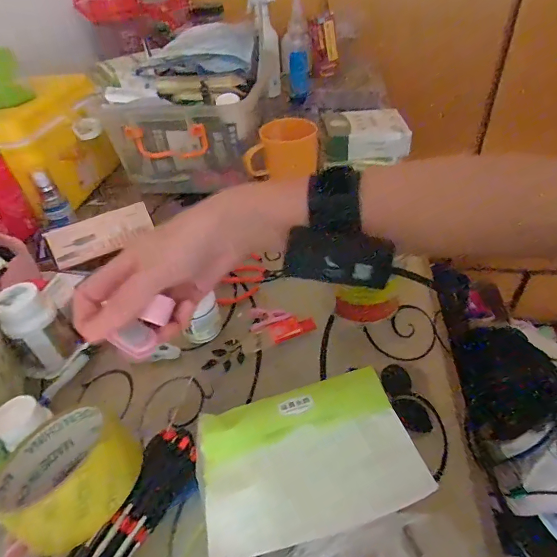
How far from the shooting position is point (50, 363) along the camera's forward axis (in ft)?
1.312

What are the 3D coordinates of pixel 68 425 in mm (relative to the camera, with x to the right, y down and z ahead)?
(-170, 119, 321)

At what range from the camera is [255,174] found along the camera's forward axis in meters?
0.567

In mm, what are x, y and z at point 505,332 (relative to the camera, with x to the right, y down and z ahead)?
(491, 116, 839)

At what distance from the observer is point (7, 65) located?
20.97 inches

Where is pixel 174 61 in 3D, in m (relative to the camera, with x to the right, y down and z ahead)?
(-0.169, -0.354, 0.629)

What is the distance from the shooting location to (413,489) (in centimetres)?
23.6

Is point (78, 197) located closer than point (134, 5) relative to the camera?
Yes

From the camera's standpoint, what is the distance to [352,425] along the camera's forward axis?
26.9cm

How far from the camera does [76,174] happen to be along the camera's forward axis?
627mm

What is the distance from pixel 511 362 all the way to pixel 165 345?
771mm

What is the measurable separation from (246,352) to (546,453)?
73.1 cm

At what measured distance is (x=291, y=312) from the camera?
1.383ft

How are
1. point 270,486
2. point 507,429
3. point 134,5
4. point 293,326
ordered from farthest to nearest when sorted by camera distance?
1. point 134,5
2. point 507,429
3. point 293,326
4. point 270,486

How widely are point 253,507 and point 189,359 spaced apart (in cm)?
19.4

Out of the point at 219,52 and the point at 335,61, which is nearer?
the point at 219,52

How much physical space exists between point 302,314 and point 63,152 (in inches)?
18.34

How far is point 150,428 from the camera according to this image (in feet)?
1.166

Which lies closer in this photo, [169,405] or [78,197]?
[169,405]

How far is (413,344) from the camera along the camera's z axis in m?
0.395

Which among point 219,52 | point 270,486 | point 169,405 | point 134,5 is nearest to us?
point 270,486

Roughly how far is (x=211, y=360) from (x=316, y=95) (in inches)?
34.56

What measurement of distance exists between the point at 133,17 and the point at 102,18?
6.9 cm
